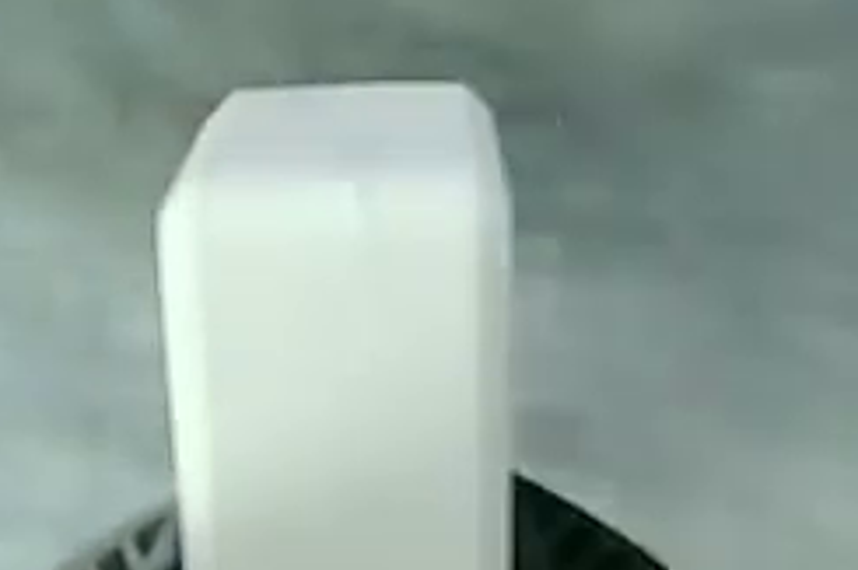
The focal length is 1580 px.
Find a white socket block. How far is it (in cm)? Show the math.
Pixel: (341, 222)
Endpoints: (176, 482), (509, 482)
Size in the image = 509 - 176 = 333 px
Actual size ~ 2.3 cm
Depth = focal length * actual size / size in the image = 1580 * 2.3 / 333 = 10.9 cm
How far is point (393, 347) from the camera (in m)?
0.105
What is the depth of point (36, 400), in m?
0.161
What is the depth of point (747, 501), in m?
0.154
